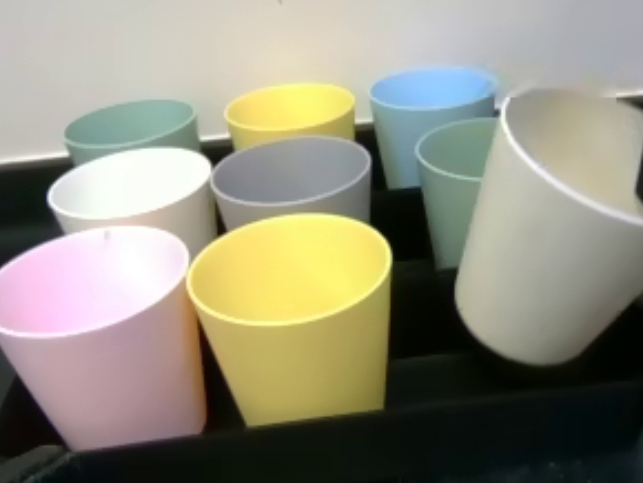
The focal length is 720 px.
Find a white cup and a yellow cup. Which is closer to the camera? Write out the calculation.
White cup: pixel (568, 251), depth ≈ 23.7 cm
Yellow cup: pixel (287, 280), depth ≈ 30.2 cm
Compare the depths: 23.7 < 30.2
Closer to the camera: white cup
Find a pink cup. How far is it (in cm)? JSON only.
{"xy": [85, 306], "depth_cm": 29.6}
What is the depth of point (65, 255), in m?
0.291
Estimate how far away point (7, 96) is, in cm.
45.8
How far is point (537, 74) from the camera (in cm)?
48.5
